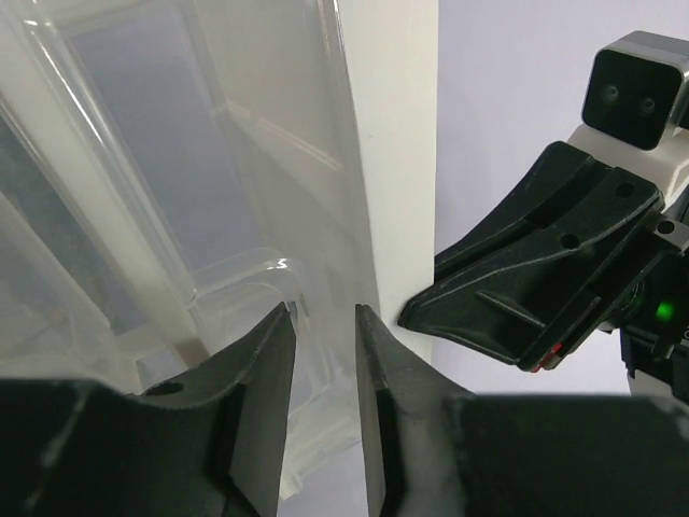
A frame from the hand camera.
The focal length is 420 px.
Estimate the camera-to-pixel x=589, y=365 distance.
The depth is 54.5 cm.
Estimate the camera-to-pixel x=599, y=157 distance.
Close to 20.6 cm.
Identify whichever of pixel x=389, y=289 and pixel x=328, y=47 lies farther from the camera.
pixel x=389, y=289
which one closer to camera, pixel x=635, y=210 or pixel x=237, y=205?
Going with pixel x=635, y=210.
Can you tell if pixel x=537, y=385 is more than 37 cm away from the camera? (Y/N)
Y
